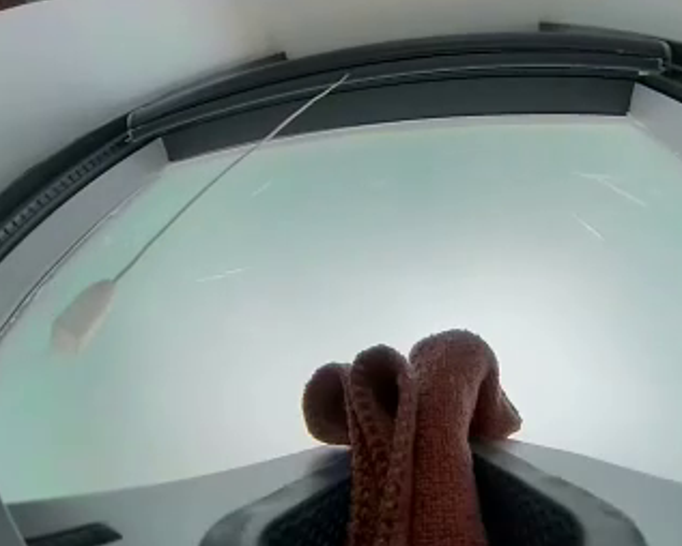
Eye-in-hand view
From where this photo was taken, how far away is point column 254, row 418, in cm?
15.6
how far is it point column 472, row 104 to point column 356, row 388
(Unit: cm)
43.1
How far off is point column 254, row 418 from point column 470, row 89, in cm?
43.0
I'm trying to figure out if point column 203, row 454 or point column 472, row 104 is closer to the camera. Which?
point column 203, row 454
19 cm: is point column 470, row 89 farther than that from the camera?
yep
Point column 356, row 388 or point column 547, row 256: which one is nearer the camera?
point column 356, row 388
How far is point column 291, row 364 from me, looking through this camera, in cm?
17.4
